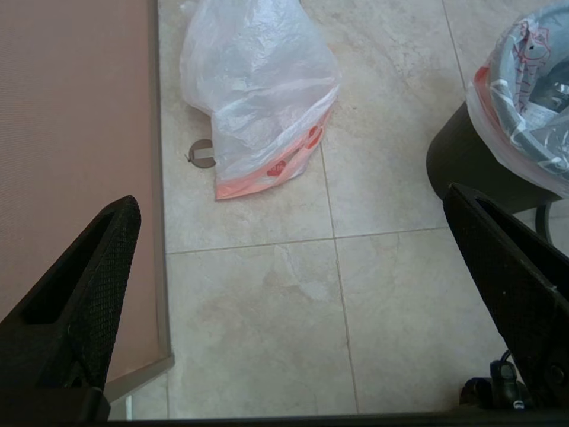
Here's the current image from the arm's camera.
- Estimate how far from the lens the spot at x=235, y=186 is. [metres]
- 0.678 metres
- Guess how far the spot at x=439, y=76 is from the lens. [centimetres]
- 81.0 centimetres
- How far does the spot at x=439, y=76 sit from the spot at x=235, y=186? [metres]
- 0.482 metres
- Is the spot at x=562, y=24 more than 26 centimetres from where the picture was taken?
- yes
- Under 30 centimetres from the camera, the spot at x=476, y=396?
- no
